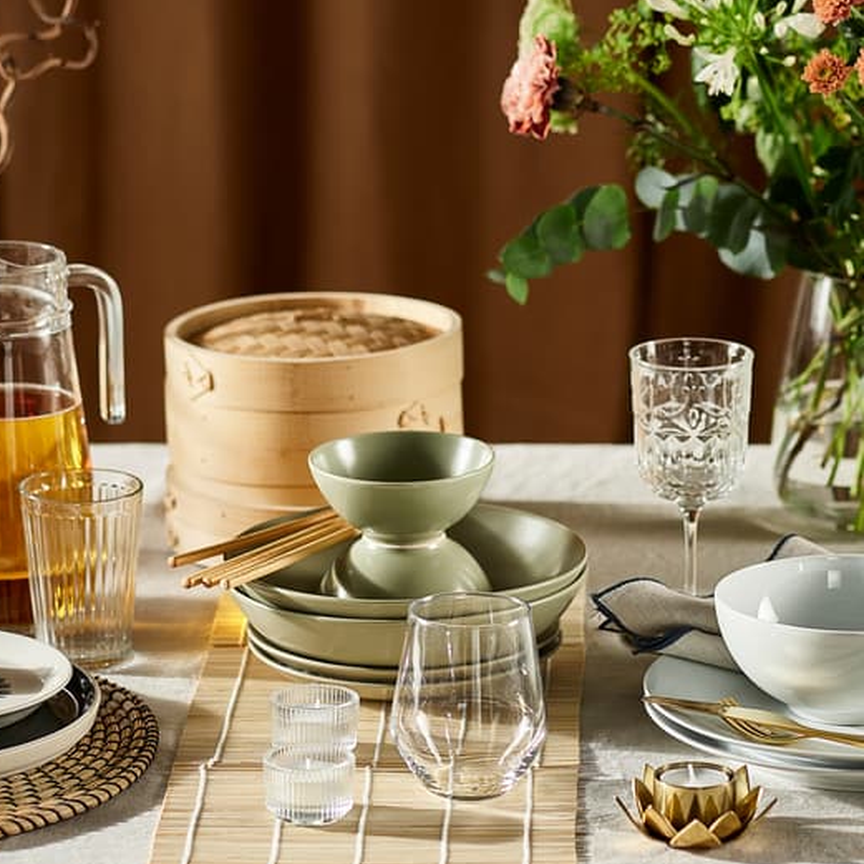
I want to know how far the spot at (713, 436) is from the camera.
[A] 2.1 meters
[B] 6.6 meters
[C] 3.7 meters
[A] 2.1 meters
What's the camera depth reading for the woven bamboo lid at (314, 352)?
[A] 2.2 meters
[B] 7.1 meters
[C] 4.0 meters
[A] 2.2 meters
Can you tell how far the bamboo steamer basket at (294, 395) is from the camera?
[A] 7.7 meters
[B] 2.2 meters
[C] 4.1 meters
[B] 2.2 meters
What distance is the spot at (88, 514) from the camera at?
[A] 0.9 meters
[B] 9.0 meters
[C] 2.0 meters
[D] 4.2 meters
[C] 2.0 meters
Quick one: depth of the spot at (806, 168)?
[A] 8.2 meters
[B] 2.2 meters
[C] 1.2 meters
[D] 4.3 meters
[B] 2.2 meters
